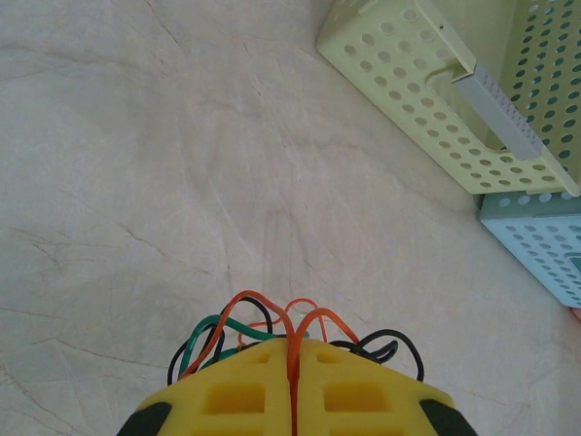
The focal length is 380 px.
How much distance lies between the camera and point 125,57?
0.180m

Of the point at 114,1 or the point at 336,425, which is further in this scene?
the point at 114,1

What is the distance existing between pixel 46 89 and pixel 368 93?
7.45 inches

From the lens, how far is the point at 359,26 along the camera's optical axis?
0.212m

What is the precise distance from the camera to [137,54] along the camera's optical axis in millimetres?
184

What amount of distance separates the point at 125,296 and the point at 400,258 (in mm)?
187

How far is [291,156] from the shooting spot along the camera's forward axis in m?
0.230

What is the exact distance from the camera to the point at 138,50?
0.184m

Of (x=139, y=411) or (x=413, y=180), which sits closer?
(x=139, y=411)

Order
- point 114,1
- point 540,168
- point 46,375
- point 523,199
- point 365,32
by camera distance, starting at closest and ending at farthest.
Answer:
point 46,375
point 114,1
point 365,32
point 540,168
point 523,199

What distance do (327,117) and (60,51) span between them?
15.0 cm

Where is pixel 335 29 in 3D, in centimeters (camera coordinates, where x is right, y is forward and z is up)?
(2.7, 22.8, 11.3)

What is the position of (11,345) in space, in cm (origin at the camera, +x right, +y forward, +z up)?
(-11.0, 14.9, -5.0)

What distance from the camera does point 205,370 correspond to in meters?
0.074

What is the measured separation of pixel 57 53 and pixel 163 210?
0.082 metres

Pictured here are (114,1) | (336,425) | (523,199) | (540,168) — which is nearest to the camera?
(336,425)

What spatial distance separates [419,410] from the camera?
6.1 centimetres

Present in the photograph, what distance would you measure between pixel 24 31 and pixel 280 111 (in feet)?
0.419

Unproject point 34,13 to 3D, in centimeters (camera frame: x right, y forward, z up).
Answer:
(-10.9, 16.1, 8.7)

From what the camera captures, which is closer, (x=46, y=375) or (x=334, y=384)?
(x=334, y=384)

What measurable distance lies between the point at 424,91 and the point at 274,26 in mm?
101

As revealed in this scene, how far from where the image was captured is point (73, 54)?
0.168 meters

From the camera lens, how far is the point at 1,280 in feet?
0.487
